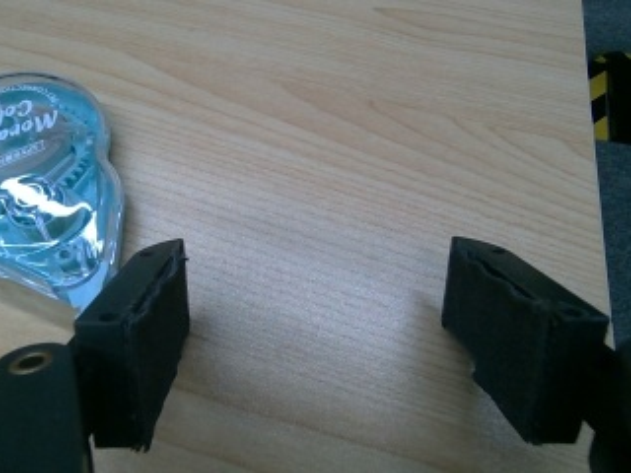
point (x=606, y=44) rearward offset from point (x=188, y=272)	1165mm
point (x=46, y=140) observed depth	117mm
farther one between point (x=389, y=454) and point (x=111, y=119)	point (x=111, y=119)
measured depth of point (x=381, y=324)	111mm
